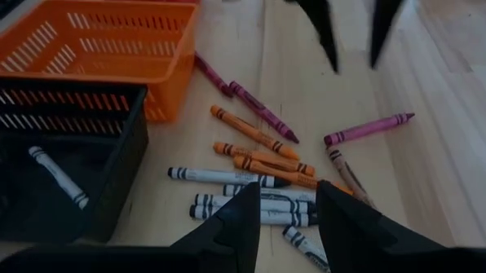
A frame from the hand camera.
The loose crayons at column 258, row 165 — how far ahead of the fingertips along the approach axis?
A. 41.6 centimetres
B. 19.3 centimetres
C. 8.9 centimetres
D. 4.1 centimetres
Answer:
C.
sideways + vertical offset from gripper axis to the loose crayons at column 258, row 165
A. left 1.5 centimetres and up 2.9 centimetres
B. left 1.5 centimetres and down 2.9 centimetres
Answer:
B.
